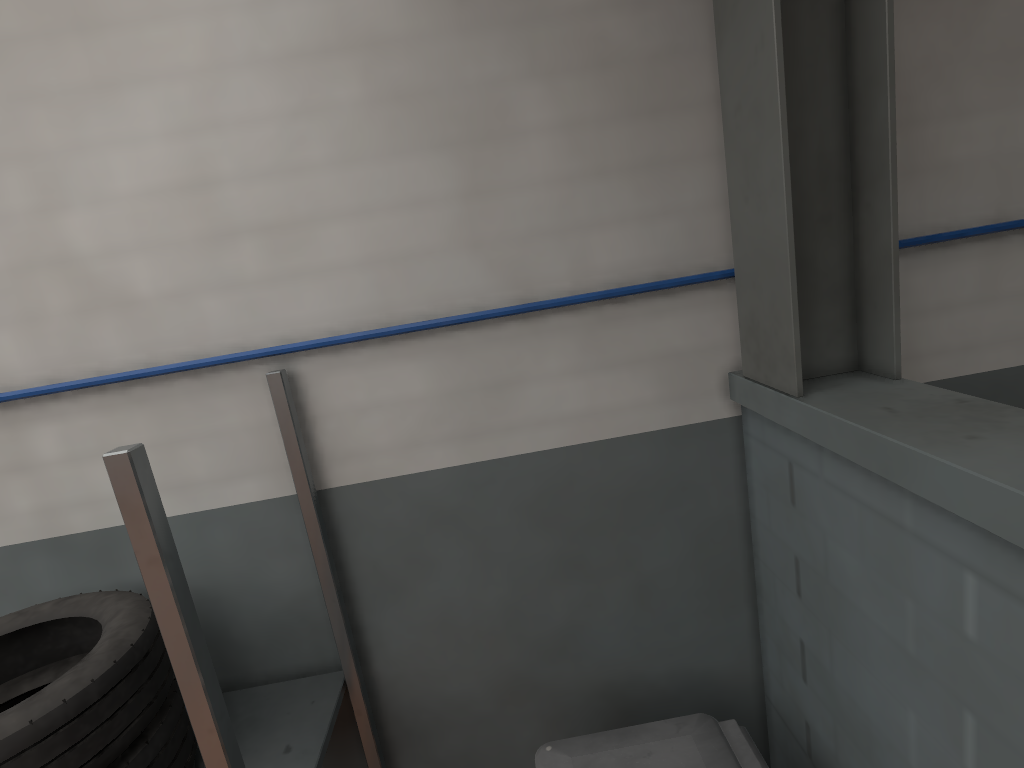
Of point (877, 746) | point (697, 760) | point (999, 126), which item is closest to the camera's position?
point (877, 746)

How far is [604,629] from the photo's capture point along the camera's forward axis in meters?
1.704

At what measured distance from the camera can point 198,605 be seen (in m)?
1.608

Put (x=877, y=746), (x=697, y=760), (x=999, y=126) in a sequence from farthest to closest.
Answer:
1. (x=999, y=126)
2. (x=697, y=760)
3. (x=877, y=746)

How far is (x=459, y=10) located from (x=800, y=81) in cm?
79.7

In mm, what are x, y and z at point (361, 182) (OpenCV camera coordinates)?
(-376, -503, 1410)

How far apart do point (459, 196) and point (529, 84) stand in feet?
1.044

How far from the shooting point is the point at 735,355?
1559 millimetres

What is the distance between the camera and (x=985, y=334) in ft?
5.221

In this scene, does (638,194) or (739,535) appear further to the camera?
(739,535)

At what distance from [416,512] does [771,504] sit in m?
0.966

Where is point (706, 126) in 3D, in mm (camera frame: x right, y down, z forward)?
(494, -654, 1434)

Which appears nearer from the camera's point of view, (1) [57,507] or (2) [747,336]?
(2) [747,336]

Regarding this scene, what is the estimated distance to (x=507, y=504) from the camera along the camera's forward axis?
1.605 metres

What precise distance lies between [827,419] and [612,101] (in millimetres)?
908

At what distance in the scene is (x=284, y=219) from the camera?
1417 mm

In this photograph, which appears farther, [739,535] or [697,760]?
[739,535]

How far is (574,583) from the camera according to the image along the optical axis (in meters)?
1.667

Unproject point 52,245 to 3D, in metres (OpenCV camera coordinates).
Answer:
(-1.135, -0.342, 1.396)

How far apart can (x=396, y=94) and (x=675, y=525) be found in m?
1.379

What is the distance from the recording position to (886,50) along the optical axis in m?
1.114

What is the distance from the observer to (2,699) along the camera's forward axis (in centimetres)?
139.7

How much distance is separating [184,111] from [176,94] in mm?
40
